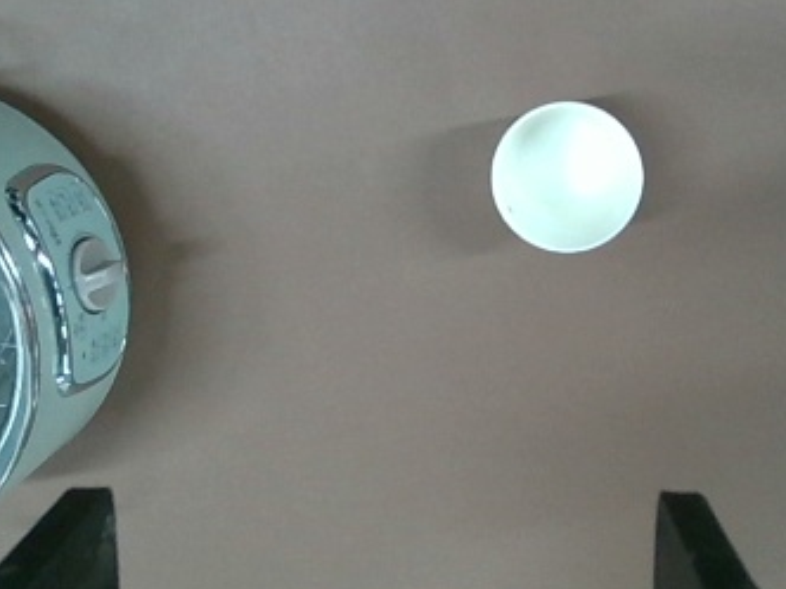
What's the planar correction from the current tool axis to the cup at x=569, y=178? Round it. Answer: right: 0.07 m; up: 0.04 m
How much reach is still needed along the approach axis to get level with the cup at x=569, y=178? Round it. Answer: approximately 0.31 m
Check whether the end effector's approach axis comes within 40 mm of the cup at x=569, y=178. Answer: no
